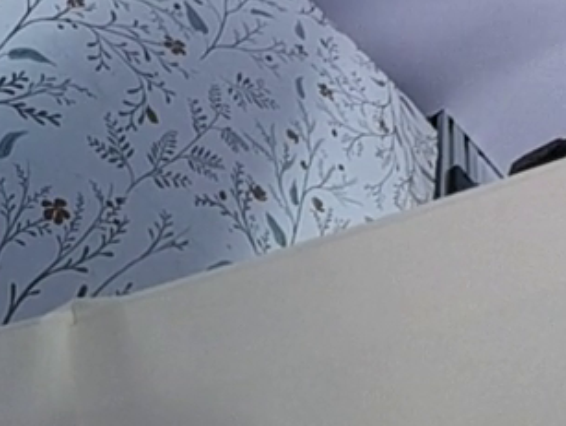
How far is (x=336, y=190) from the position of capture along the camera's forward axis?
1.474 ft

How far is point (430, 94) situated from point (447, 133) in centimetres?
7.4

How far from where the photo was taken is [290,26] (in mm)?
551

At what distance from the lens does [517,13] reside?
657mm

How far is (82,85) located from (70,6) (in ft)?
0.219

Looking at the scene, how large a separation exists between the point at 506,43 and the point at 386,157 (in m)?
0.265

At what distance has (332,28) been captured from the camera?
2.051 feet

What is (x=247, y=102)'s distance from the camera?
427 millimetres

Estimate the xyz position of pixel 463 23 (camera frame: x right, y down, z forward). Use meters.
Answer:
(0.210, -0.212, 0.676)

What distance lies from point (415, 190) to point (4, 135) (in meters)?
0.372

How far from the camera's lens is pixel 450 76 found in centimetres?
72.1

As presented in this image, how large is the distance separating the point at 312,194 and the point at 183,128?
10.5 cm

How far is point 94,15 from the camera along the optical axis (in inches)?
14.27

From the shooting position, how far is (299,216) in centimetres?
39.8

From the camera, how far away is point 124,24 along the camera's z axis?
0.377m

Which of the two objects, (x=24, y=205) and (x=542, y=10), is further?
(x=542, y=10)

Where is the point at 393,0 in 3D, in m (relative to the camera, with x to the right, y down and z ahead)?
(0.130, -0.235, 0.675)

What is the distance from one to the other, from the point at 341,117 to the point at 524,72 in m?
0.312

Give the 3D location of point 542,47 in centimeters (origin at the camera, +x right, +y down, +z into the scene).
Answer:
(30.6, -18.9, 67.7)
